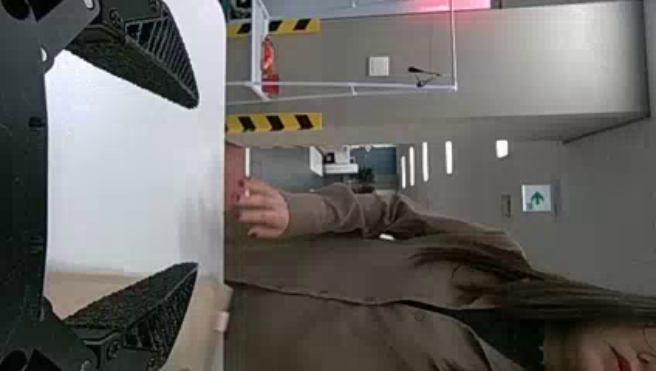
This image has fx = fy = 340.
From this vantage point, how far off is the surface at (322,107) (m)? It's 2.11 m away.
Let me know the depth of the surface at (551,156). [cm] Looks like 290 cm.
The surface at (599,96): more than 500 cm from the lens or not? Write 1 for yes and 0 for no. 0
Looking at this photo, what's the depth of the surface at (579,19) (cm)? 196 cm from the camera.
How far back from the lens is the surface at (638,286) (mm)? The surface at (638,286) sits about 2014 mm away.
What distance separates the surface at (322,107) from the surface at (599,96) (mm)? Best guess: 1617 mm.
